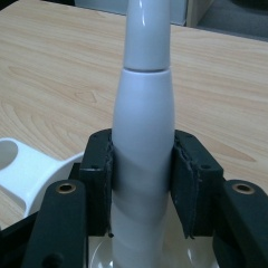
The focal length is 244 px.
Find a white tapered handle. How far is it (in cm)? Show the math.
Pixel: (142, 128)
Edges: (112, 133), (173, 134)
Size in pixels = √((173 − 112)² + (134 − 133)²) = 61 px
True size ≈ 2.2 cm
Distance from the camera = focal length × true size ÷ size in pixels = 244 × 2.2 ÷ 61 = 8.8 cm
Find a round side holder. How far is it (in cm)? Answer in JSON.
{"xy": [8, 157], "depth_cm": 12.7}
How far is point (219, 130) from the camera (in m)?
0.24
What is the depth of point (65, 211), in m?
0.06
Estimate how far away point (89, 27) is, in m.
0.39
